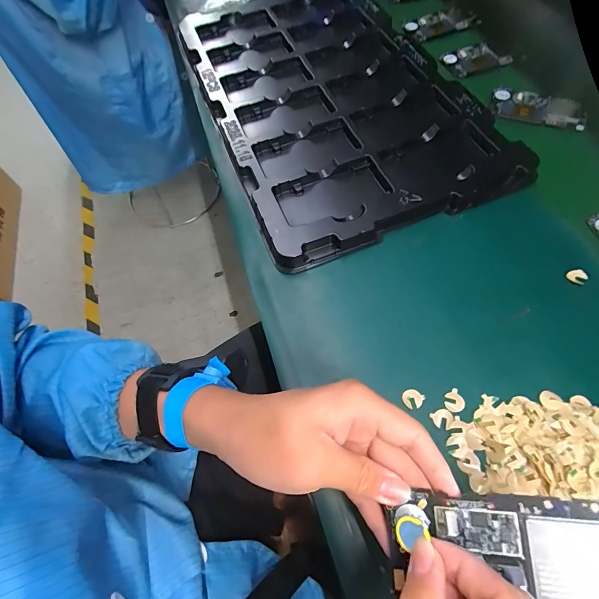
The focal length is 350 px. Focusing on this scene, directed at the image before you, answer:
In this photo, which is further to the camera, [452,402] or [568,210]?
[568,210]

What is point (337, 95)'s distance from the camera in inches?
20.65

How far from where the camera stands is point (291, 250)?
38.4 centimetres

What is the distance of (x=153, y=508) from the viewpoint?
32.9 cm

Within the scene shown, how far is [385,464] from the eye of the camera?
0.744 feet

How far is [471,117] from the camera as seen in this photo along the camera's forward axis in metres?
0.466

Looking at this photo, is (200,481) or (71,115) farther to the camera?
(71,115)

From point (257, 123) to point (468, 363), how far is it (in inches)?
17.27

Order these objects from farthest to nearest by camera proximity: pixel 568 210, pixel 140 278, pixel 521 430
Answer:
1. pixel 140 278
2. pixel 568 210
3. pixel 521 430

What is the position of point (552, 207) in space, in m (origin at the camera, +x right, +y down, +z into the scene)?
(0.293, -0.107, 0.412)

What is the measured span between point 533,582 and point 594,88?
0.817m

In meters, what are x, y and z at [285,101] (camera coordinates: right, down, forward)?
(-0.022, -0.299, 0.539)

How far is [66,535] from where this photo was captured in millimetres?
207

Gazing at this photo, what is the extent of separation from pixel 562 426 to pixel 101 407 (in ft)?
1.232

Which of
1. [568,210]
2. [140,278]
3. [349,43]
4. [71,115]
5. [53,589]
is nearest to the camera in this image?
[53,589]

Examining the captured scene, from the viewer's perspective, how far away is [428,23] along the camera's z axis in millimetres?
621

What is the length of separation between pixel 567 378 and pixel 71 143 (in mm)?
1276

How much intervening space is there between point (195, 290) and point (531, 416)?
42.77 inches

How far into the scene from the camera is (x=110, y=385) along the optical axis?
0.906 feet

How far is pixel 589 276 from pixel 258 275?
1.140ft

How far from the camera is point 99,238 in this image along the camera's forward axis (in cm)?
134.7

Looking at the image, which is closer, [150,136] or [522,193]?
[522,193]

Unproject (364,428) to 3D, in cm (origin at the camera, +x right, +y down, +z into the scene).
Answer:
(4.0, 8.0, 21.8)
